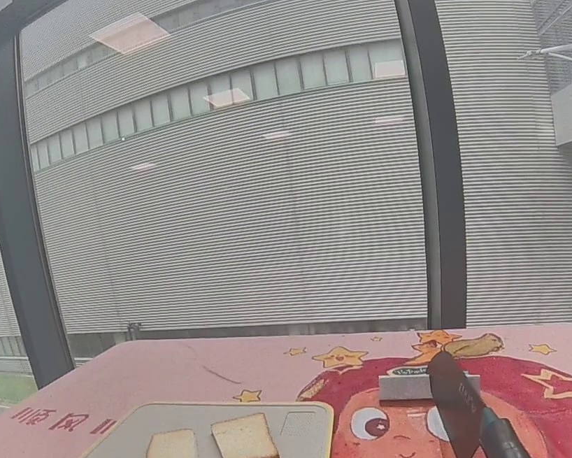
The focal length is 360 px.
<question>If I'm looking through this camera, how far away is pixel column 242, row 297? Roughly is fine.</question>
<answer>113 cm</answer>
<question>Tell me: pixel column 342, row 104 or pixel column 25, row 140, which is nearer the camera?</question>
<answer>pixel column 342, row 104</answer>
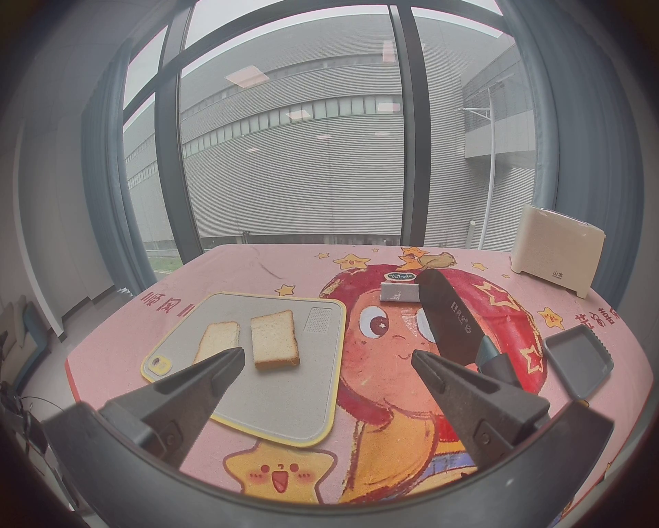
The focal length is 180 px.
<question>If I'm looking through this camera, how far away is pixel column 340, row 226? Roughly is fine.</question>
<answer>91 cm</answer>
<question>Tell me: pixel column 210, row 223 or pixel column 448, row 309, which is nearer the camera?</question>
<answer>pixel column 448, row 309</answer>
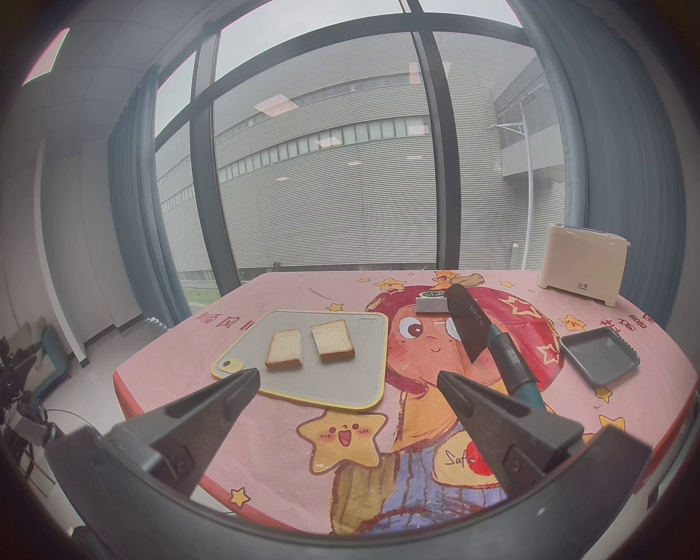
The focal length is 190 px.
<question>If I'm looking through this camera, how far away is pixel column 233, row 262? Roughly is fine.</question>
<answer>129 cm</answer>
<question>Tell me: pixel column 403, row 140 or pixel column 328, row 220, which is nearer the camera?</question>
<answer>pixel column 403, row 140</answer>
